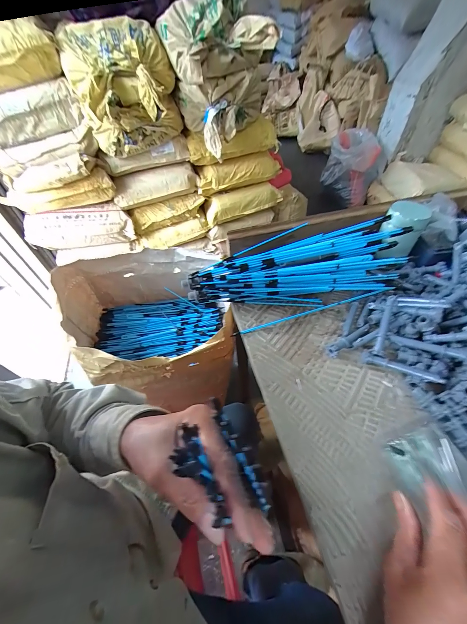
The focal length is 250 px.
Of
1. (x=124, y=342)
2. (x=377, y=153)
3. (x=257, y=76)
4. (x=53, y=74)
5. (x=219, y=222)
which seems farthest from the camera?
(x=377, y=153)

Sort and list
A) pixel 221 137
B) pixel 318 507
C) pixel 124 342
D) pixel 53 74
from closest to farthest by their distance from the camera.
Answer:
pixel 318 507
pixel 124 342
pixel 53 74
pixel 221 137

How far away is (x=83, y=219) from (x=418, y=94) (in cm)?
214.5

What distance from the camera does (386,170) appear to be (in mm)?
1815

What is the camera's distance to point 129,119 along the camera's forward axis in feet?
2.950

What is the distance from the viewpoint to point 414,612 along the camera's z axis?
0.170 meters

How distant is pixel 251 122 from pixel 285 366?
3.990 ft

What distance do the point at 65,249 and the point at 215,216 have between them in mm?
768

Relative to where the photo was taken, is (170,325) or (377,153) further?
(377,153)

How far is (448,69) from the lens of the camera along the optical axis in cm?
147.4

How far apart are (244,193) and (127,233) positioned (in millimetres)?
644

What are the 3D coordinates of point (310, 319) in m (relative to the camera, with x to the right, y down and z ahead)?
(0.130, 0.013, 0.417)

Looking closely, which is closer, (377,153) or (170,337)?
(170,337)

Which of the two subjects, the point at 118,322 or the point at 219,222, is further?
the point at 219,222

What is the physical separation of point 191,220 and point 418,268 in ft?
3.652

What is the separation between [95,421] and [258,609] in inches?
15.73

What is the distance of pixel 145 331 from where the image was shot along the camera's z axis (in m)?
0.646

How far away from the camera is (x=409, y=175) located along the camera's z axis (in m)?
1.640

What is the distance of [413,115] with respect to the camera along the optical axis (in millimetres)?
1638

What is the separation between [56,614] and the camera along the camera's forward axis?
0.149 meters

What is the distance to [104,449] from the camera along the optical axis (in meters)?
0.227

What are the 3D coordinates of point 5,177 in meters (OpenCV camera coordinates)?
(-0.892, -0.523, 0.959)

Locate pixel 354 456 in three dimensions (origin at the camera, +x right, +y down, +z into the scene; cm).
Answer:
(14.1, 16.8, 28.6)
